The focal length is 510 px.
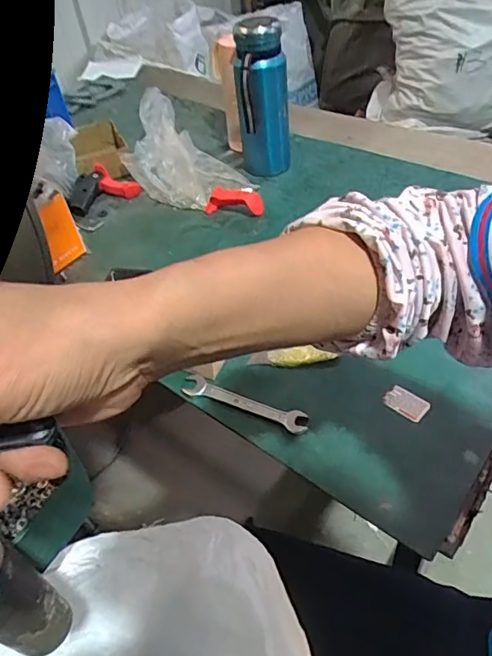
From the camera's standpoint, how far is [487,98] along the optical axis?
1611mm

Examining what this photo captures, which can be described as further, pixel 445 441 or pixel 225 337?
pixel 445 441

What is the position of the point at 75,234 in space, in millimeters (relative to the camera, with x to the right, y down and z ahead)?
(-218, -120, 656)

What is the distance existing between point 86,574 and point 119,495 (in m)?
0.76

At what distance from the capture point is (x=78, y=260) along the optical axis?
26.59 inches

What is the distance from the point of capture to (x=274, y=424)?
0.51 meters

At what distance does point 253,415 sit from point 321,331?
27.1cm

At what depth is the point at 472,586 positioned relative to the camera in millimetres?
1106

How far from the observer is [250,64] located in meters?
0.65

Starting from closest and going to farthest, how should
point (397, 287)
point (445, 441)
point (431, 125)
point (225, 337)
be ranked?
point (225, 337) → point (397, 287) → point (445, 441) → point (431, 125)

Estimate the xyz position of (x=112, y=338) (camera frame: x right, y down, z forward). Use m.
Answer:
(-0.050, 0.004, 0.193)

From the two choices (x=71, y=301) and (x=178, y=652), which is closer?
(x=71, y=301)

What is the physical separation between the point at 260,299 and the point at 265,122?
22.78 inches

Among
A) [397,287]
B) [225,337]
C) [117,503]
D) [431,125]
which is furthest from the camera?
[431,125]

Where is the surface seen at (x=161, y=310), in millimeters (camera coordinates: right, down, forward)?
(-34, -7, 204)

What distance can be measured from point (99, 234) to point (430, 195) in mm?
531

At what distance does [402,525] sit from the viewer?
437 millimetres

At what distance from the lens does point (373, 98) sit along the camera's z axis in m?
1.47

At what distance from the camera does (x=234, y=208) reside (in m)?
0.74

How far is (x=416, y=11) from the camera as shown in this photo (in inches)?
45.74

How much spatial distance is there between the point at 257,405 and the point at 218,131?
54.9cm

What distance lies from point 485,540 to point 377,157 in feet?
3.04

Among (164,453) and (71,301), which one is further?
(164,453)
